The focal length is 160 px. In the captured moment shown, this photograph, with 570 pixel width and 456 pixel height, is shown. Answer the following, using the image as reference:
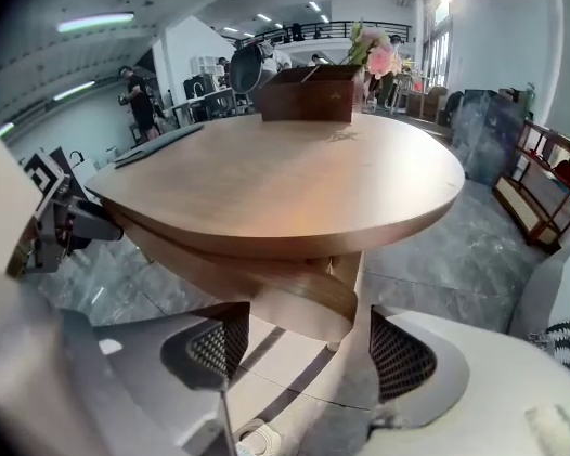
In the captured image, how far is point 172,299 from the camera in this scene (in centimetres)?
51.4

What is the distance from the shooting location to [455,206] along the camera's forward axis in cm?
64.9

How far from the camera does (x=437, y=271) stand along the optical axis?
43.0cm

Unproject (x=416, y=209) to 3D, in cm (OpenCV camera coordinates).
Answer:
(6.3, -0.9, 6.3)

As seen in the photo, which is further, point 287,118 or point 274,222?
point 287,118

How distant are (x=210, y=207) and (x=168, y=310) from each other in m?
0.619

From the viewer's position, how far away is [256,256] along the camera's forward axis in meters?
0.073

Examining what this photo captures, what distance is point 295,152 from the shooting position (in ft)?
0.435

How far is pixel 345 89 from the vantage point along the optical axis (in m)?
0.205

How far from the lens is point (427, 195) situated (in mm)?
69

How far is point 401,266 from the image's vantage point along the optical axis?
481 millimetres

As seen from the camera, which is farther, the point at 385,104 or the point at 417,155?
the point at 385,104

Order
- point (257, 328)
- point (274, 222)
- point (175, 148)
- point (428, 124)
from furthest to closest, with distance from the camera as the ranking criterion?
point (428, 124) > point (257, 328) > point (175, 148) > point (274, 222)

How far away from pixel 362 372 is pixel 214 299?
484 millimetres

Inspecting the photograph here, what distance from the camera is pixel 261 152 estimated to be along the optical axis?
14.4 centimetres

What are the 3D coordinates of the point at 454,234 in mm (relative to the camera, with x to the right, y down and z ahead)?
(778, 34, 519)

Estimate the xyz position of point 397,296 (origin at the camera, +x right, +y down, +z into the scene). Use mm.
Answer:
(342, 216, 413)

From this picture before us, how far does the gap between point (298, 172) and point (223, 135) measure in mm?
207

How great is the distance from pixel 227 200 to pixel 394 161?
123 mm

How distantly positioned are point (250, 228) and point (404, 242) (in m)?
0.698

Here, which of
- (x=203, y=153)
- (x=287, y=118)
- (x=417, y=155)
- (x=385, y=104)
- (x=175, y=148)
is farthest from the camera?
(x=385, y=104)

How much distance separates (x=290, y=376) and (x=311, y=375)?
0.051m

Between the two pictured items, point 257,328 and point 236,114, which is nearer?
point 257,328
